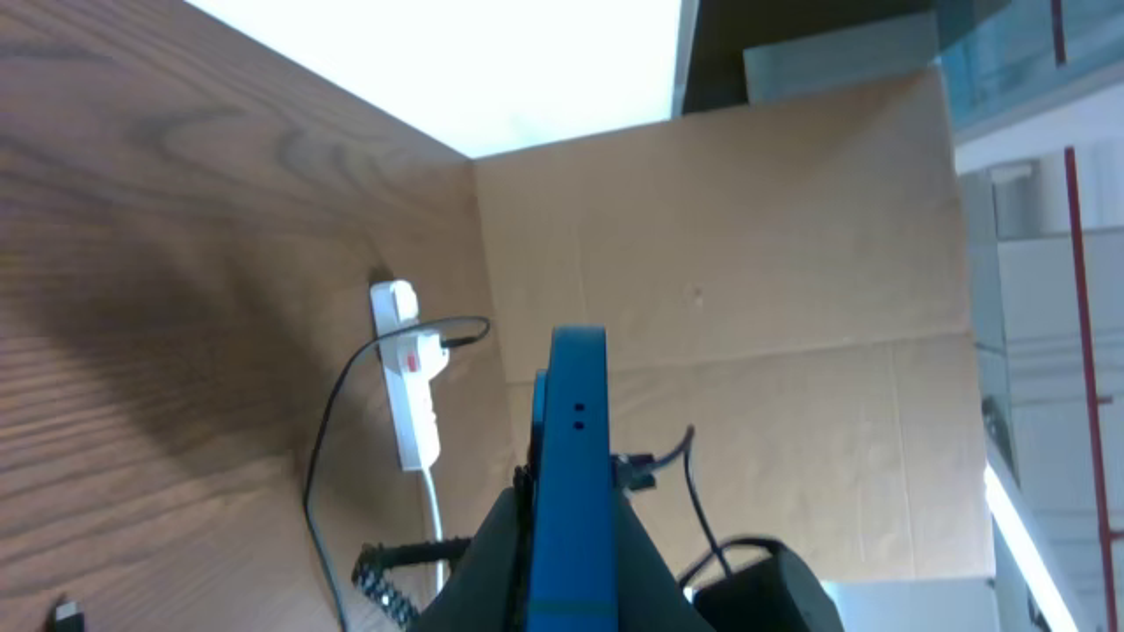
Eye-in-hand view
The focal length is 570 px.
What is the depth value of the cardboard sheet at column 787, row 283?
91.9cm
